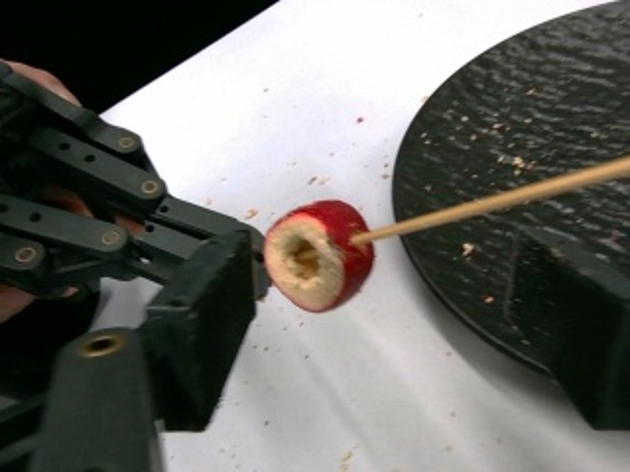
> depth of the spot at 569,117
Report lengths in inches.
7.6 inches
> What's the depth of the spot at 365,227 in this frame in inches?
4.3 inches
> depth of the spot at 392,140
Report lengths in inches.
9.8 inches
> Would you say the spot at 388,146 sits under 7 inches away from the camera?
no
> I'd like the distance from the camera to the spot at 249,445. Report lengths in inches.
6.8 inches
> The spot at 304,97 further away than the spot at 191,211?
yes
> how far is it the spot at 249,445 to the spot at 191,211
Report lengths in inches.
3.8 inches
